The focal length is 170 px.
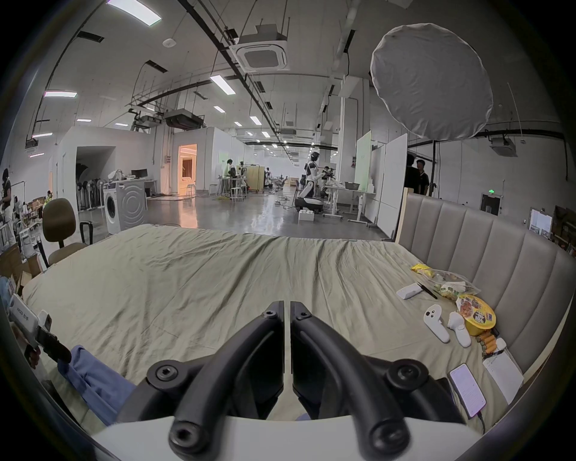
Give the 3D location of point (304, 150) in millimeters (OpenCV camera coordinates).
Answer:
(682, -3465, 6797)

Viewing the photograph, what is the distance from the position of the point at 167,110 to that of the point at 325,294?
27.495 ft

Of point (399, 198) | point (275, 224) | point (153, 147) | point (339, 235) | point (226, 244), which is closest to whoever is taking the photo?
point (226, 244)

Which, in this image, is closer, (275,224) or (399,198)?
(399,198)

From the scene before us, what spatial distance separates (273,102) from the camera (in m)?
6.165

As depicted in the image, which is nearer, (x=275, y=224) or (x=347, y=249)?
(x=347, y=249)

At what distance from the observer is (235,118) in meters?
6.437

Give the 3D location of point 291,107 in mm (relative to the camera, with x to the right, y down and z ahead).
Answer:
(159, -5523, 6342)

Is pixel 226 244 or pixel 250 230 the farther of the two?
pixel 250 230

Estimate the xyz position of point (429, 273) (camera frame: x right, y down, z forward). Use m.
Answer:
(0.638, 0.194, 0.578)

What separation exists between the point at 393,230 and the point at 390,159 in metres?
1.344

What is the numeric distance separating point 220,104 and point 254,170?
3.483 m

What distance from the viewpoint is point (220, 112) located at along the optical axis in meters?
6.079

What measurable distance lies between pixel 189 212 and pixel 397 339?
4613 millimetres

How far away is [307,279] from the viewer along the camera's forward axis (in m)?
0.597

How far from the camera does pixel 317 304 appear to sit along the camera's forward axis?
0.473 meters

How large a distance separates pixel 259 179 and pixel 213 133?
2901 millimetres

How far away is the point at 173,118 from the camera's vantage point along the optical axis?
4638 millimetres

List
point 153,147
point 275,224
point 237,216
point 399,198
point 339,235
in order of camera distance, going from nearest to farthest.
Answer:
point 399,198 < point 339,235 < point 275,224 < point 237,216 < point 153,147

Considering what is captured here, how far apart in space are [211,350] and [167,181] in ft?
26.660

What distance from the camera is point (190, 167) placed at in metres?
6.524

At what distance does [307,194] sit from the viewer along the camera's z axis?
4217mm

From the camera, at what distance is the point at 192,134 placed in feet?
19.432
